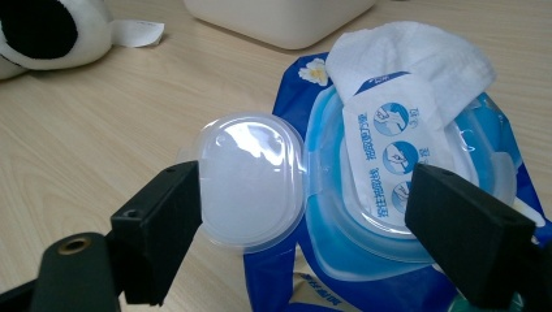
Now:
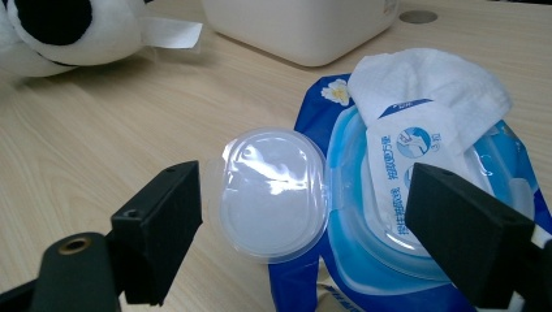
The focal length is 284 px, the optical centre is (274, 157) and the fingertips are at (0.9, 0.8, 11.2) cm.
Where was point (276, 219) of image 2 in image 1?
[252, 207]
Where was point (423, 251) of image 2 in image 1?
[404, 233]
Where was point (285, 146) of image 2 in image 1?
[262, 131]
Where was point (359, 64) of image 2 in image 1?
[338, 41]
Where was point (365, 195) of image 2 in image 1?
[343, 178]
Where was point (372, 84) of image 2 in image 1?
[350, 61]
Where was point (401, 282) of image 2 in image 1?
[381, 267]
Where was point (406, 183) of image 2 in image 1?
[385, 164]
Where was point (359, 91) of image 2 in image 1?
[337, 69]
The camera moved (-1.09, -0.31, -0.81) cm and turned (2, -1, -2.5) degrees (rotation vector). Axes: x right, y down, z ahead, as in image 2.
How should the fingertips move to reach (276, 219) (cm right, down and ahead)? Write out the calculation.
In image 1: (252, 207)
Lens distortion: small
With the camera's turn undone = (252, 207) rotated by (-2, 1, 2.5) degrees = (254, 216)
Disparity in x = 254 - 276 = -22 px
Pixels from centre = 254 - 274 = -20 px
Depth = (focal length * move right - pixels from centre * move ahead) / disparity = (284 * (-1.09) - (-20) * (-0.81)) / (-22) = (-309.56 - 16.2) / (-22) = -325.76 / (-22) = 14.8 cm
Right of the camera = (x - centre x) * depth / focal length = (276 - 274) * 14.8 / 284 = 0.1 cm
Down from the camera = (y - centre y) * depth / focal length = (219 - 157) * 14.8 / 284 = 3.2 cm
From the fingertips = (right, down, depth) - fingertips = (0.1, 3.2, 14.8) - (0.9, 0.8, 11.2) = (-0.8, 2.4, 3.6) cm
Would the fingertips close on that exact spot? no
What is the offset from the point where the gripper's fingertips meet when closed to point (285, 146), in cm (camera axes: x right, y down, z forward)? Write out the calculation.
In image 1: (262, 131)
Lens distortion: small
With the camera's turn undone = (262, 131) rotated by (-2, 1, 2.5) degrees = (268, 141)
Disparity in x = 268 - 285 = -17 px
Pixels from centre = 268 - 274 = -6 px
Depth = (focal length * move right - pixels from centre * move ahead) / disparity = (284 * (-1.09) - (-6) * (-0.81)) / (-17) = (-309.56 - 4.86) / (-17) = -314.42 / (-17) = 18.5 cm
Right of the camera = (x - centre x) * depth / focal length = (285 - 274) * 18.5 / 284 = 0.7 cm
Down from the camera = (y - centre y) * depth / focal length = (146 - 157) * 18.5 / 284 = -0.7 cm
From the fingertips = (right, down, depth) - fingertips = (0.7, -0.7, 18.5) - (0.9, 0.8, 11.2) = (-0.2, -1.5, 7.3) cm
Would the fingertips close on that exact spot? no
